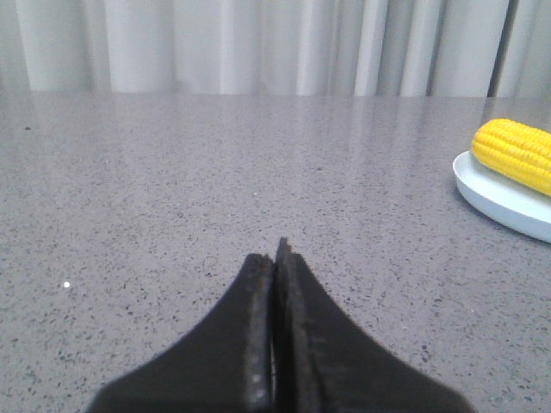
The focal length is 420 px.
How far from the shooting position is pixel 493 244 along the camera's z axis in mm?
301

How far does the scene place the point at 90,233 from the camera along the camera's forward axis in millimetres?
299

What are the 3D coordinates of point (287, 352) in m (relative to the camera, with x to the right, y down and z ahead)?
(0.002, 0.033, 0.085)

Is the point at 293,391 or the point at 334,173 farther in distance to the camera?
the point at 334,173

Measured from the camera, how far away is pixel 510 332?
0.731ft

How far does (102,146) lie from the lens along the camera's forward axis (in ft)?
1.522

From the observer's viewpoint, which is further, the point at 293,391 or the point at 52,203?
the point at 52,203

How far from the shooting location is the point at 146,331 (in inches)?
8.51

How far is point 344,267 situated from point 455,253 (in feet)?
0.262

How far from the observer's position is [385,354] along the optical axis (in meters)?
0.071

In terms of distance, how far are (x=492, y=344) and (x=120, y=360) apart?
7.20 inches

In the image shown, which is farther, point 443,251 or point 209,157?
point 209,157

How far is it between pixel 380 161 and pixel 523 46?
484 mm

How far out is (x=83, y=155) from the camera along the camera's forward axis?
43.8 cm

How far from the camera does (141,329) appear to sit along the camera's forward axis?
217 mm

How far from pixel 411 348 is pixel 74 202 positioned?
27.3 centimetres

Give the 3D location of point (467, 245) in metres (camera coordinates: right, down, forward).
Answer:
(0.135, 0.041, 0.299)

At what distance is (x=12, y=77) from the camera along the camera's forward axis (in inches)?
27.84

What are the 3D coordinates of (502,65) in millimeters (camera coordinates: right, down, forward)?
(399, -215, 751)

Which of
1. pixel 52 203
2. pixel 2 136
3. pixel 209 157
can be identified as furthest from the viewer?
pixel 2 136

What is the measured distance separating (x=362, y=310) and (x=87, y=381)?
0.141 metres

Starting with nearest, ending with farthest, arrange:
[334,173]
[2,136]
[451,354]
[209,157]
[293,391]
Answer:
1. [293,391]
2. [451,354]
3. [334,173]
4. [209,157]
5. [2,136]

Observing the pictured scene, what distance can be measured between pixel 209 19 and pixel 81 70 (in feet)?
0.757
